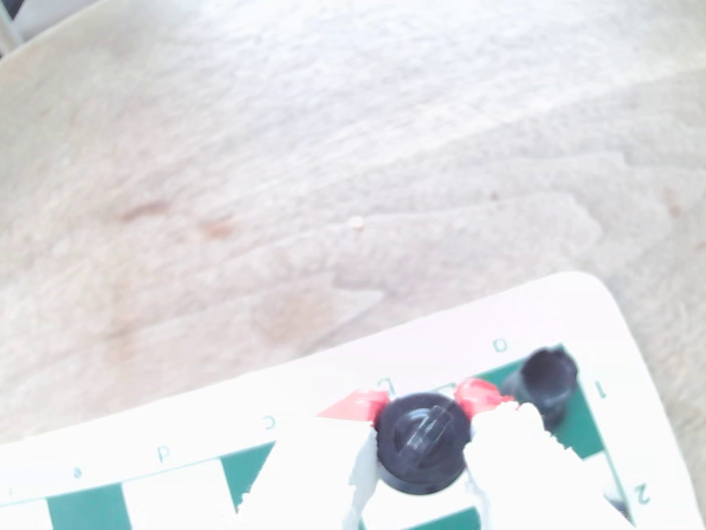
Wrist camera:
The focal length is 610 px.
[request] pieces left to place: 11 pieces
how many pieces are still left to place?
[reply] there are 11 pieces left to place.
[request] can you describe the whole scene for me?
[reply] a pale wooden table fills most of the view, with the corner of a green and white chessboard at the bottom. a white gripper with red tips has a round black piece between its fingers, and another black piece stands in the corner square. the picture is bright and a bit blurry.
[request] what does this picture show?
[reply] a gripper with white fingers and red tips is holding a round black piece over the edge of a green and white chessboard on a wooden table.
[request] Does the black rook seen at (544, 382) appear closer to the camera than pixel (86, 445) in this picture? Reply YES or NO.
[reply] YES
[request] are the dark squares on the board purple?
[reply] no, they're green
